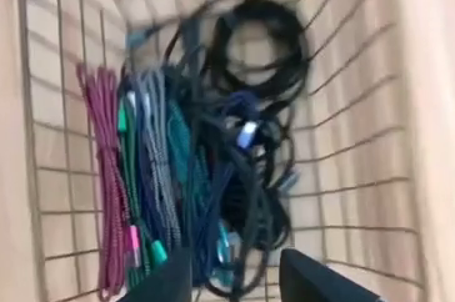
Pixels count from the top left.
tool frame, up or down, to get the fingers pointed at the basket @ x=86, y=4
up
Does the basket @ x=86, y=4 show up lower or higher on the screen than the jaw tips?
higher
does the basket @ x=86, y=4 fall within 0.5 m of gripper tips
yep
